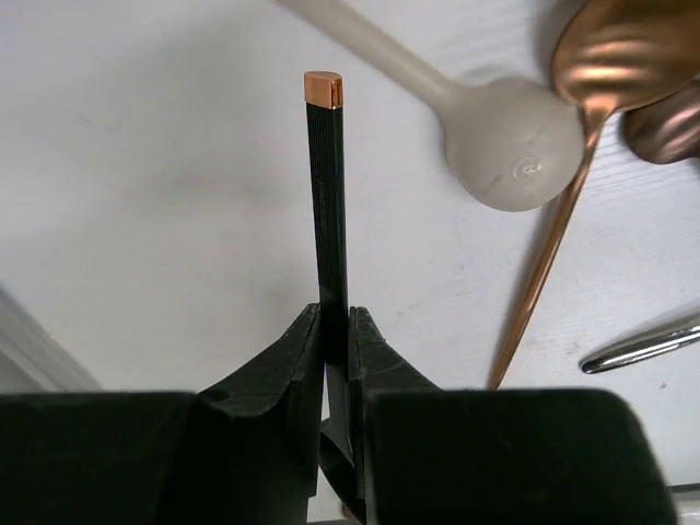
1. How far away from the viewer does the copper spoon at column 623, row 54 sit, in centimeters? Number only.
13.5
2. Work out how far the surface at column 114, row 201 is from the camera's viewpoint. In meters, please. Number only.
0.194
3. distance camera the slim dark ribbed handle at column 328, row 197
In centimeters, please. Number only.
10.6
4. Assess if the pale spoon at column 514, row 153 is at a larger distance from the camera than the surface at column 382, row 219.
no
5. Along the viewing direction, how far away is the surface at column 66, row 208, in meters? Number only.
0.197
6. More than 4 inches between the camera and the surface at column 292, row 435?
no
